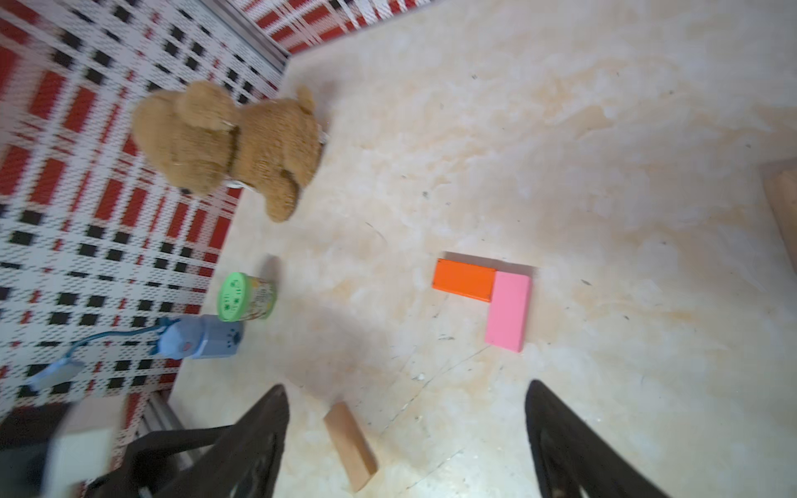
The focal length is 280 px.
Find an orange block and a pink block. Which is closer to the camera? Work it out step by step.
Orange block: pixel (463, 279), depth: about 26.8 cm
Pink block: pixel (513, 286), depth: about 24.3 cm
Compare the depths: 24.3 < 26.8
Closer: pink block
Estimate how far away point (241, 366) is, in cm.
43.7
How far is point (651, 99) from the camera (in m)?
0.237
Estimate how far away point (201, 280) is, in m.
0.621
